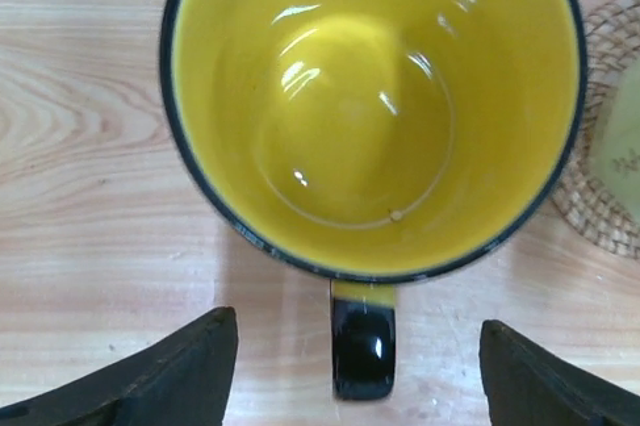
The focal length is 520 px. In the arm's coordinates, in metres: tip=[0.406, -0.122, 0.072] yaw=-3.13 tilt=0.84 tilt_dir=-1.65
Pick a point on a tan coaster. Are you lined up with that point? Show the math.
Tan coaster: pixel (630, 24)
Where the gripper would land if lowered straight down: (356, 326)
Offset right in the picture ~ 0.110 m
Offset up in the picture ~ 0.112 m
Picture right, in the arm's axes = (cos(yaw), sin(yaw)) = (cos(-3.13), sin(-3.13)) = (-1.000, -0.012)
Picture up, in the arm's axes = (-sin(yaw), cos(yaw)) = (0.012, -1.000)
Move = offset right * picture right + offset up * picture up = 0.110 * (-1.000, -0.012) + 0.112 * (0.012, -1.000) = (-0.109, -0.113) m
Target = tip + move = (0.406, -0.122) + (-0.109, -0.113) = (0.297, -0.235) m
Distance to move = sqrt((-0.109)**2 + (-0.113)**2) = 0.157 m
Lined up (within 0.02 m)? 0.157 >= 0.02, so no
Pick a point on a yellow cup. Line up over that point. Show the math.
Yellow cup: pixel (372, 99)
Where the gripper would land if lowered straight down: (356, 326)
Offset right in the picture ~ 0.008 m
Offset up in the picture ~ 0.075 m
Picture right, in the arm's axes = (cos(yaw), sin(yaw)) = (cos(-3.13), sin(-3.13)) = (-1.000, -0.012)
Picture up, in the arm's axes = (-sin(yaw), cos(yaw)) = (0.012, -1.000)
Move = offset right * picture right + offset up * picture up = 0.008 * (-1.000, -0.012) + 0.075 * (0.012, -1.000) = (-0.007, -0.075) m
Target = tip + move = (0.406, -0.122) + (-0.007, -0.075) = (0.399, -0.197) m
Distance to move = sqrt((-0.007)**2 + (-0.075)**2) = 0.075 m
Lined up before moving (within 0.02 m)? 0.075 >= 0.02, so no
